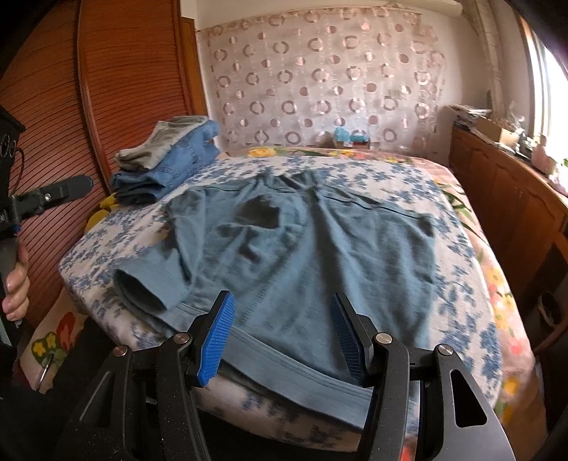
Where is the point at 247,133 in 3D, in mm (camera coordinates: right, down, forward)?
(-357, -1214, 2203)

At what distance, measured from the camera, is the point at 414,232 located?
0.252 m

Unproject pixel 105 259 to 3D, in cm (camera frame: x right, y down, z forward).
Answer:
(-29.1, 2.4, 28.5)

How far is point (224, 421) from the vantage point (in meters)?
0.126

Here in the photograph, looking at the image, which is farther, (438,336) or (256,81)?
(256,81)

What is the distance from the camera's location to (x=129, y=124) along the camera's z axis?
799mm

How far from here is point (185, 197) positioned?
36.2 cm

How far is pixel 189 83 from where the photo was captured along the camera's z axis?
1101mm

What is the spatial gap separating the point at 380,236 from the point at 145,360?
26.3cm

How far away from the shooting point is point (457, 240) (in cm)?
23.7

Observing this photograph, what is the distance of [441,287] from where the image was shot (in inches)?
7.33

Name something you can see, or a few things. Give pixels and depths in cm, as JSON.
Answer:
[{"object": "bed", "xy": [107, 244], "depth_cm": 31.9}, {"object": "blue-grey pants", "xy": [305, 248], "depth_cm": 25.0}]

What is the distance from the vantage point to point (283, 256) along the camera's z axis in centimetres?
24.1

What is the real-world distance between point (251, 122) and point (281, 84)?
0.537 metres

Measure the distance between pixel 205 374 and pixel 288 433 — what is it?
9.3 cm

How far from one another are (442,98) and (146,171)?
235.0 cm

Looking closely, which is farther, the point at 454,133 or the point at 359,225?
the point at 454,133

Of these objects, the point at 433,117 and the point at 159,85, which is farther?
the point at 433,117
